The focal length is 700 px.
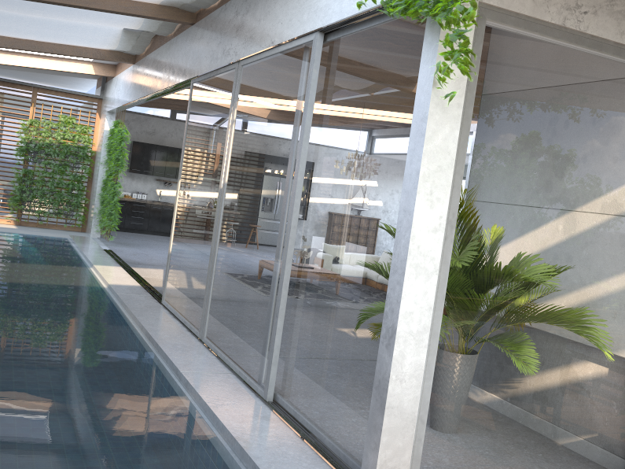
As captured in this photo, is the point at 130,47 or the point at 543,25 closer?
the point at 543,25

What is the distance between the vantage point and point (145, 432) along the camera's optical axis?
14.4 feet

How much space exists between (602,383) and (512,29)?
88.0 inches

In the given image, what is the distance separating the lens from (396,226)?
3.75m

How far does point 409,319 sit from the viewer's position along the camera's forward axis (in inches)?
145

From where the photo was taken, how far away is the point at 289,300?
5.19 meters

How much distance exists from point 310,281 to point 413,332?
1.34 m

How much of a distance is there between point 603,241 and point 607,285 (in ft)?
0.90

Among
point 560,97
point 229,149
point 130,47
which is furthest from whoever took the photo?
point 130,47

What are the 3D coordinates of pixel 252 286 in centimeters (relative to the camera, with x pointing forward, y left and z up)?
(568, 49, -42)

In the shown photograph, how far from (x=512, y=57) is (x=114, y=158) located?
36.9ft

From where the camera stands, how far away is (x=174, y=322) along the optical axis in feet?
24.6

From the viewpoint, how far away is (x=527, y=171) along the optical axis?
3959 mm

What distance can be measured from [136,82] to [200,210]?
17.8ft

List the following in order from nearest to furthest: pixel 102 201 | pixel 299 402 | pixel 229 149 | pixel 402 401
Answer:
pixel 402 401
pixel 299 402
pixel 229 149
pixel 102 201

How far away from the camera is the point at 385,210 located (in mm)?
4061

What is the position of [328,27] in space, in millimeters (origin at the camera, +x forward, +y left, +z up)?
(4846, -110, 1448)

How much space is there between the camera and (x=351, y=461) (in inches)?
161

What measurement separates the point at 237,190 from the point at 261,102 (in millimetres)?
835

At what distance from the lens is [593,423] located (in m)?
4.38

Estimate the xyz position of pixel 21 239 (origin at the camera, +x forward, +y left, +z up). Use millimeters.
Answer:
(13361, 5611, -99)

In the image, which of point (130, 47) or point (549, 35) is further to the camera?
point (130, 47)

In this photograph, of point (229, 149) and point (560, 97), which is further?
point (229, 149)
